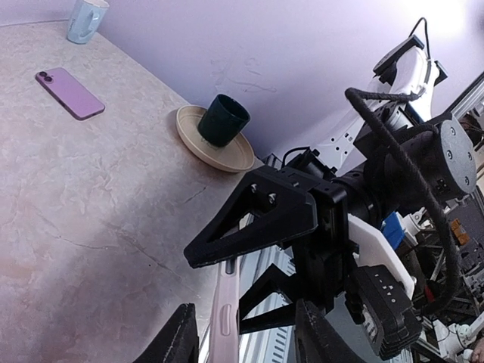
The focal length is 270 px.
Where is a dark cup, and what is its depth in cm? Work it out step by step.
Pixel: (225, 117)
Endpoints: (208, 109), (236, 134)
Size in the image = √((236 − 208)² + (134 − 109)²) = 38 px
Physical size ≈ 8.0 cm
Depth = focal length × physical size / size in the image = 270 × 8.0 / 38 = 56.8 cm
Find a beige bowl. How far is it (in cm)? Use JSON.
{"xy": [236, 158], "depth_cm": 59.5}
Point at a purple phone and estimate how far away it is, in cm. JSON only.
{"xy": [81, 103], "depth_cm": 38.7}
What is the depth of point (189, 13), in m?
0.62
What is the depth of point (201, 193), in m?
0.45
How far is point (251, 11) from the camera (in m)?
0.58
